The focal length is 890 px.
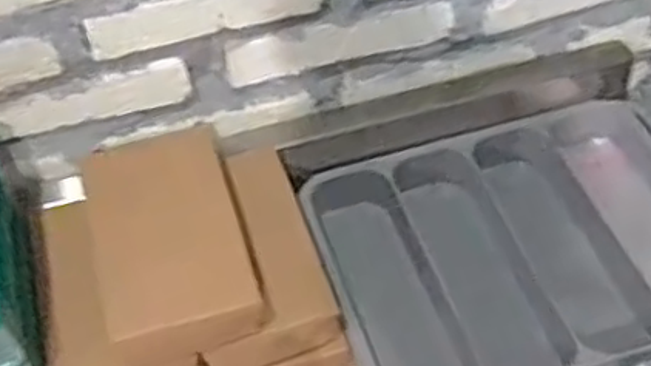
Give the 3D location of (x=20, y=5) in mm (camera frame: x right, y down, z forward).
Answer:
(-222, -129, 639)

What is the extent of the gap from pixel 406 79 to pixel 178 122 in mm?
211

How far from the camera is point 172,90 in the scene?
75.5cm

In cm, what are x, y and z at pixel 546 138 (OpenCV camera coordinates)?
(20.7, -4.2, 85.1)

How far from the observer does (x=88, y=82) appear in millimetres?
726

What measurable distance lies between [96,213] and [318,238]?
198mm

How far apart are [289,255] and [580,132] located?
0.305 m

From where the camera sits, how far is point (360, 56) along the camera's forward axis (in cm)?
78.8

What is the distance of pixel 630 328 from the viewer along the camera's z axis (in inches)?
29.25

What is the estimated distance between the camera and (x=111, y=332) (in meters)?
0.602

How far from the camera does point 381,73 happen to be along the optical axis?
809 mm

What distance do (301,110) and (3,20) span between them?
0.880 ft

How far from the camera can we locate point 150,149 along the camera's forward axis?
70.4cm

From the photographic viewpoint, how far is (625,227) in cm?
75.7

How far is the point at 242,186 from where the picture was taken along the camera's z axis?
2.496 feet

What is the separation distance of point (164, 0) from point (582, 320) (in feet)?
1.438

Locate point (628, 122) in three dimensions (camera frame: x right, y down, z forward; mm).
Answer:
(277, -55, 833)

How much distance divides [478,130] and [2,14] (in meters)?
0.456
